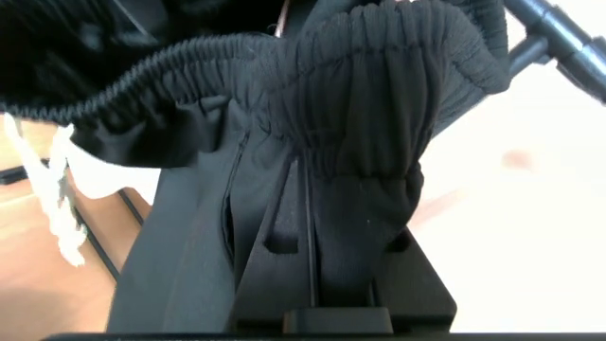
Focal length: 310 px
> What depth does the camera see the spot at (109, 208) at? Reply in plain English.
Roughly 1.138m.
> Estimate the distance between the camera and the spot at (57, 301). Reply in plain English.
Estimated at 0.912m.
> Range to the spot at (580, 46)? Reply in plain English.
Around 0.254m.
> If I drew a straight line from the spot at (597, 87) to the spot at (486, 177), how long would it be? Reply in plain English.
Approximately 0.363m.
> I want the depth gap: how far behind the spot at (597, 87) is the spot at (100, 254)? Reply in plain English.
Roughly 0.788m.
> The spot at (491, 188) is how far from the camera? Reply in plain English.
That's 0.591m.
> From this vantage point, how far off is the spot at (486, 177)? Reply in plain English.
That's 0.593m.
